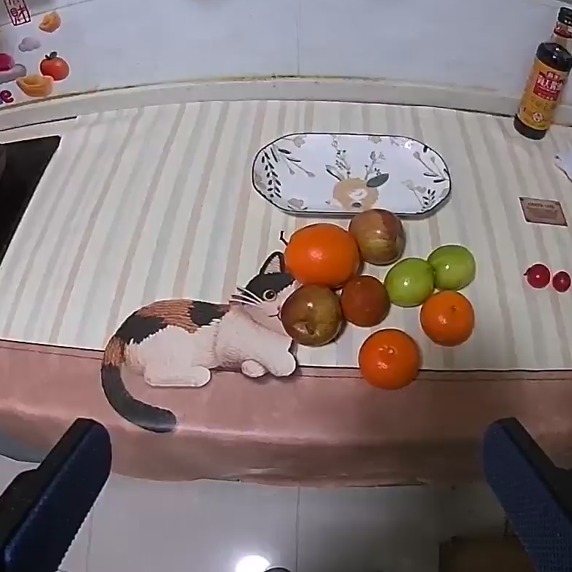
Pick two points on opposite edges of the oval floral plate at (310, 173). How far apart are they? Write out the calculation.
Real size ≈ 27.8 cm
Opposite edges: (252, 172), (449, 177)
Apparent size = sqrt((449 - 252)^2 + (177 - 172)^2) = 197 px
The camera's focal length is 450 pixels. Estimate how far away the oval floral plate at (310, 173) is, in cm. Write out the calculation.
Distance from the camera = focal length * real size / apparent size = 450 * 27.8 / 197 = 63.5 cm
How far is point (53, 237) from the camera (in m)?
0.597
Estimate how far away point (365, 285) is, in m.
0.484
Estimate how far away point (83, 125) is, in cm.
72.8
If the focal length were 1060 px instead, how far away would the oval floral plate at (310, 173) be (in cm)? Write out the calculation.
Distance from the camera = focal length * real size / apparent size = 1060 * 27.8 / 197 = 149.6 cm
